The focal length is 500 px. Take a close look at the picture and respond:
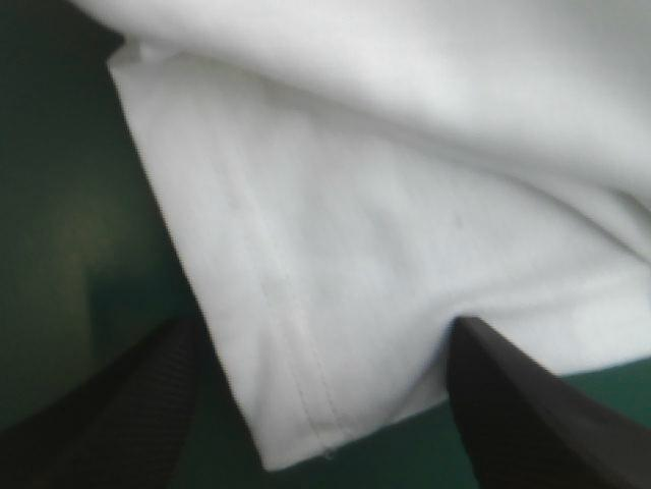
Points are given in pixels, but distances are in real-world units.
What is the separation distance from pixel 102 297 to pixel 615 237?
0.394ft

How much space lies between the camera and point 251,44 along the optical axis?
3.87 inches

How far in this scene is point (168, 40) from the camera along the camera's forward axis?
3.86 inches

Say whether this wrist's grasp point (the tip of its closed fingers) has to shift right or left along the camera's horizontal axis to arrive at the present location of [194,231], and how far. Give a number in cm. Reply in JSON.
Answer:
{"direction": "left", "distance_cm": 3.0}

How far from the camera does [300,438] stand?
4.82 inches

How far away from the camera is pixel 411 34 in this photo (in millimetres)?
106

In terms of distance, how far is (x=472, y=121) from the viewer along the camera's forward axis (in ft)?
0.35

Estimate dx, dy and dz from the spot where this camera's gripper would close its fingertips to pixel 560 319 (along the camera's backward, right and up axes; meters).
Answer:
(-0.002, 0.056, 0.007)

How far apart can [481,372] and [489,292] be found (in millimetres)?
25

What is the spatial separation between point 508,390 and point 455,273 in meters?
0.04

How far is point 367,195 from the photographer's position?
0.11 m

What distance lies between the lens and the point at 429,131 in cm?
10.8

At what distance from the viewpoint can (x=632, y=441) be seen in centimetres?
6.9

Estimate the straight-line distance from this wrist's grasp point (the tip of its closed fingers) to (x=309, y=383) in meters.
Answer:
0.009

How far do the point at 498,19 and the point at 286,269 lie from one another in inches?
2.79

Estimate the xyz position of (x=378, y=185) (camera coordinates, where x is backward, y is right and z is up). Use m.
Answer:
(-0.114, 0.013, 0.008)

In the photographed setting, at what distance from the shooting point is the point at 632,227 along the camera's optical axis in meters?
0.12

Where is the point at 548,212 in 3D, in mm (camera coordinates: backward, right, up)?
(-119, 53, 2)

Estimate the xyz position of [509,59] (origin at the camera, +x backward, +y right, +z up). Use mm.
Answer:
(-108, 40, 34)

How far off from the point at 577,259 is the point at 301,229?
65mm

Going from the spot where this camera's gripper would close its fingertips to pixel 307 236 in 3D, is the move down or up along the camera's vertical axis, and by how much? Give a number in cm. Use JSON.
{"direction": "up", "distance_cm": 2.8}
